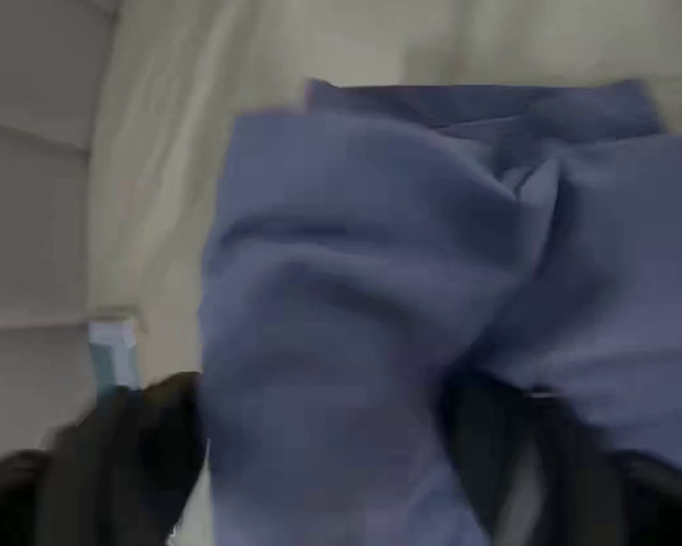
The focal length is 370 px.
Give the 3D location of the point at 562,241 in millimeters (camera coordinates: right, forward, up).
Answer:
(75, 110, 8)

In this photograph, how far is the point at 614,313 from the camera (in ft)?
0.326

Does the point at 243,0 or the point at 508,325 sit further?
the point at 243,0

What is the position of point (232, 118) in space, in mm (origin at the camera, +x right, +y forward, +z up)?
(-59, 183, 83)

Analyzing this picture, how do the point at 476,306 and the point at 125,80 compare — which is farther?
the point at 125,80

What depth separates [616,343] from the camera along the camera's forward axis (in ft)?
0.322

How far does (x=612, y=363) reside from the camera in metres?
0.100

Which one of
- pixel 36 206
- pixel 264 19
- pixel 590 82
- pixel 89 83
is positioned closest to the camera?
pixel 590 82

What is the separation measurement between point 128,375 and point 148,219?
0.115 metres

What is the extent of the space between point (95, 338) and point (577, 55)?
1.127 ft

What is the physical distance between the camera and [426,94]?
129 mm

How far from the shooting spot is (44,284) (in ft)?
0.764

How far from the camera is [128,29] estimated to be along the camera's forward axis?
0.847 feet

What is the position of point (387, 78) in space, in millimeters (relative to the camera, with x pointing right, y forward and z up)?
(20, 141, 82)

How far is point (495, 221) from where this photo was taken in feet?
0.379

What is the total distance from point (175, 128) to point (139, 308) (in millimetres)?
125

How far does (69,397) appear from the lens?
24.5 centimetres

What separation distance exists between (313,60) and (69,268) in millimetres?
257

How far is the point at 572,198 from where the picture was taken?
108mm

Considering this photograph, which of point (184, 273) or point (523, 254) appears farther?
point (184, 273)

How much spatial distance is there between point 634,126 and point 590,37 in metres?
0.039

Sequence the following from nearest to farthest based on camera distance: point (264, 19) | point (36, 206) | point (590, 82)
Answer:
point (590, 82) < point (264, 19) < point (36, 206)

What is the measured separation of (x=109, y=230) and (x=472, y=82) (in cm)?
26.9
